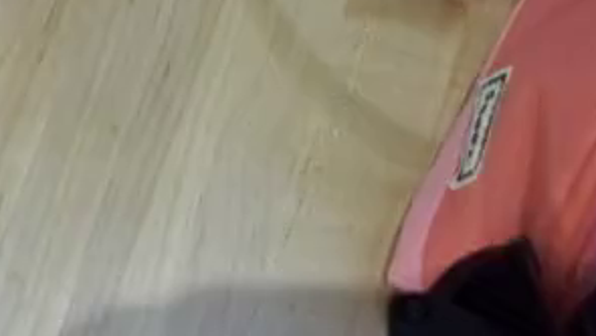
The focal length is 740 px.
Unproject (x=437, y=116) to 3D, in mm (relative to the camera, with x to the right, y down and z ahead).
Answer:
(52, -19, 273)

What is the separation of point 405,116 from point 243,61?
0.064 m

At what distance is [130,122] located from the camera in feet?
0.920

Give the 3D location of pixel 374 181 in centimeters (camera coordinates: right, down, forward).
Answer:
(2.8, 0.5, 26.7)

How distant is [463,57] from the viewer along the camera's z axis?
0.915 feet

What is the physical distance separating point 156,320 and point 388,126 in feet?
0.355

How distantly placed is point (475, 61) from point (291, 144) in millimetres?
77

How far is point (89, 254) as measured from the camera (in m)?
0.267

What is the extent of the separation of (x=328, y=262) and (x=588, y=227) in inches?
4.33

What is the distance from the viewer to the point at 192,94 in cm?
28.2

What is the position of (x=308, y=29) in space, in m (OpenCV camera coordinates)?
(0.004, -0.052, 0.286)

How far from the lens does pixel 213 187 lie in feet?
0.889

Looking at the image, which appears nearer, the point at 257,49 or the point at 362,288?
the point at 362,288

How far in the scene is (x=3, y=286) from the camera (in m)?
0.266

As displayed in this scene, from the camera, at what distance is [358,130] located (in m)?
0.273

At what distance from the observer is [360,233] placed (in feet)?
0.860

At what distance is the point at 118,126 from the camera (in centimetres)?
28.0

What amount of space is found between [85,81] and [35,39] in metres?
0.026

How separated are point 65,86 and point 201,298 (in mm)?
95

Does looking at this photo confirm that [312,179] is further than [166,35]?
No
